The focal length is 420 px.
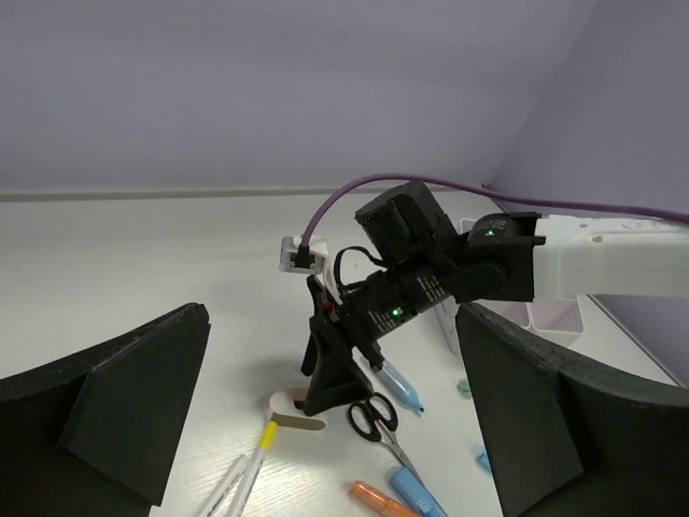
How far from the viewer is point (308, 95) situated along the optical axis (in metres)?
0.697

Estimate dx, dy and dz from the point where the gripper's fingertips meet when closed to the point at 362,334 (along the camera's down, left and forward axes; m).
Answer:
(0.049, -0.020, 0.247)

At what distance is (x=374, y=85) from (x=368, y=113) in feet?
0.171

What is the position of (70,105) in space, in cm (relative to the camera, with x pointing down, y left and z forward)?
(-21.6, 37.4, 56.3)

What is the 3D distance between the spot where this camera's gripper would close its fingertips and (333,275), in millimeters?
265

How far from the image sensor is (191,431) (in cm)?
42.0

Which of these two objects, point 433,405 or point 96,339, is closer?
point 96,339

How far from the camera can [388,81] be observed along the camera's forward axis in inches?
29.18

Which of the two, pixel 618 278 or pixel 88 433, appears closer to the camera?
pixel 88 433

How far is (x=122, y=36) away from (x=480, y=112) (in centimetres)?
67.1

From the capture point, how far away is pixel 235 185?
2.501ft

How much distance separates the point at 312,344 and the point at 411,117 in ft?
1.738

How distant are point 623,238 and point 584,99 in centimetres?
68.1

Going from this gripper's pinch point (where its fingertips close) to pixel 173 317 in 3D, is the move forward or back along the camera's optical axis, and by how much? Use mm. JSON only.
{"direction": "back", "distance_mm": 24}

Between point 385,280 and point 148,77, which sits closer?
point 385,280

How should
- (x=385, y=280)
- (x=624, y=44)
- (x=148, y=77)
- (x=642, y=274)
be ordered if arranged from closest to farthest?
(x=642, y=274) → (x=385, y=280) → (x=148, y=77) → (x=624, y=44)

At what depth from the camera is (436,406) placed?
1.733 ft

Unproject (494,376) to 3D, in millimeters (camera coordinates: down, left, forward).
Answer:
(31, -40, 115)

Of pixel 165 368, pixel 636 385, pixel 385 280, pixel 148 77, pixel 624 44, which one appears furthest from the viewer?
pixel 624 44

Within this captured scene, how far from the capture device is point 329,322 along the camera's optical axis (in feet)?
1.271

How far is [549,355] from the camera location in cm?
9.2

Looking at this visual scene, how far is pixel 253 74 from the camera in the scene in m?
0.636

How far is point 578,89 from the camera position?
2.801ft

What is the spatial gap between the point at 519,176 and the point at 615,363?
0.488 metres

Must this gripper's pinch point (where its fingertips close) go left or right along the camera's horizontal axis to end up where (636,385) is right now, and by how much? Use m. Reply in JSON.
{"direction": "right", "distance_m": 0.057}

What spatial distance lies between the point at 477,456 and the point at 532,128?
29.84 inches

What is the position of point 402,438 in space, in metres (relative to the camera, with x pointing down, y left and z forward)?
(0.200, -0.063, 0.482)
